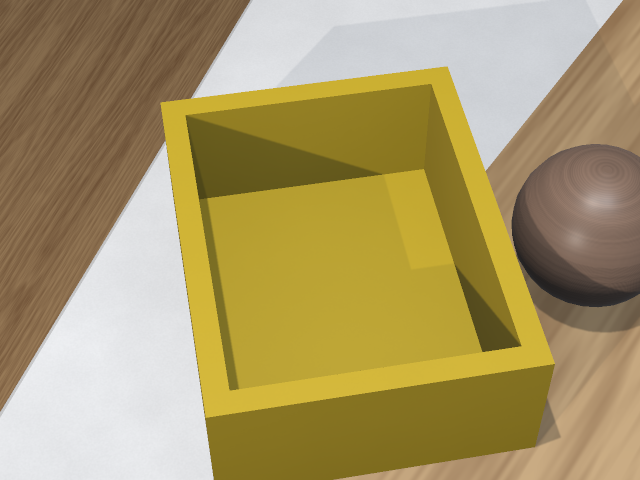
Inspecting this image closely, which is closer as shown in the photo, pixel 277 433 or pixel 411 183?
pixel 277 433

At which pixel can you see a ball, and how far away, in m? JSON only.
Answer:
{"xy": [582, 225], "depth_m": 0.405}

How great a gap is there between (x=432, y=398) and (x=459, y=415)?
15 millimetres

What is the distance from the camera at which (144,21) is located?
1832 millimetres

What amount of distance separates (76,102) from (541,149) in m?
1.309

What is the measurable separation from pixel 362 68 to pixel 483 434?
7.30 inches

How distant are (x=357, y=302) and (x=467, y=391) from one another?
0.076m

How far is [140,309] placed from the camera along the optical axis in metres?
0.444

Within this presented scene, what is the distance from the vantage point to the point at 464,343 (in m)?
0.430

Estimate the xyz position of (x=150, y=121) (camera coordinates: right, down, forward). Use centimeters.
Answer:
(-22.5, -15.7, 170.1)

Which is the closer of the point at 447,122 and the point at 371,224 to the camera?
the point at 447,122

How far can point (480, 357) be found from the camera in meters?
0.373

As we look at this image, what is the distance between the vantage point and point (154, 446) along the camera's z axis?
0.409 meters

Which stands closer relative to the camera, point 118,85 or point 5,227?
point 5,227

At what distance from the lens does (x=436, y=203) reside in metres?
0.468

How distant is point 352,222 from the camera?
0.465 m

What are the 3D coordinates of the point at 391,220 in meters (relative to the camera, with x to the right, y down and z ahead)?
(0.026, -0.007, 0.465)

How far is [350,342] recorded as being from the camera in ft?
1.411
